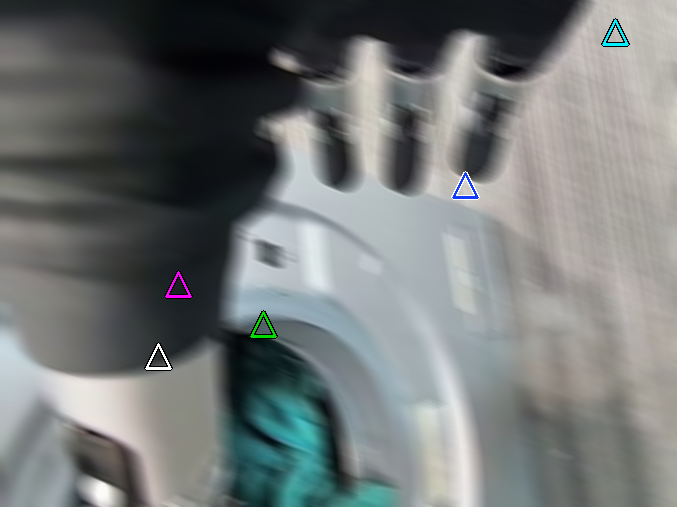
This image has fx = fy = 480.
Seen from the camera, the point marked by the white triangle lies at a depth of 6.5 cm.
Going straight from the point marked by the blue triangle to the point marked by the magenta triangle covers 72.0 cm.
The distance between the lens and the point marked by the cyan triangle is 62.7 cm.
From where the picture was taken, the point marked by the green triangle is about 33.4 cm away.
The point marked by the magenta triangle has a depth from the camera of 6.3 cm.
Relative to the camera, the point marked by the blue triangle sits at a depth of 74.2 cm.
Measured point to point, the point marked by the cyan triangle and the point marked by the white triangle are 73.2 cm apart.
